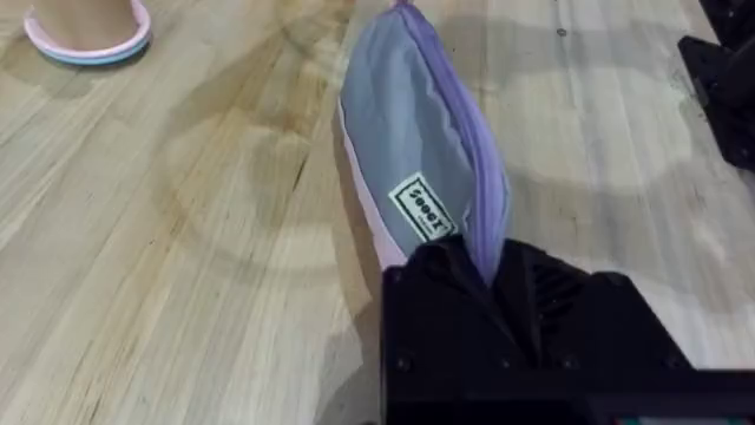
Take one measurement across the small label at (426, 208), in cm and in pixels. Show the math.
Actual size ≈ 1.8 cm
Edge pixels: (409, 221), (438, 200)
Size in pixels = √((438 − 409)² + (221 − 200)²) = 36 px
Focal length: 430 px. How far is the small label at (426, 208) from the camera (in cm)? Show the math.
Distance = focal length × actual size / size in pixels = 430 × 1.8 / 36 = 21.5 cm
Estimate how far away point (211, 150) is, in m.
0.296
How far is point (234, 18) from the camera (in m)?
0.374
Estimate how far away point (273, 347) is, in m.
0.236
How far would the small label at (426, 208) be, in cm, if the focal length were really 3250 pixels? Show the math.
Distance = focal length × actual size / size in pixels = 3250 × 1.8 / 36 = 162.5 cm
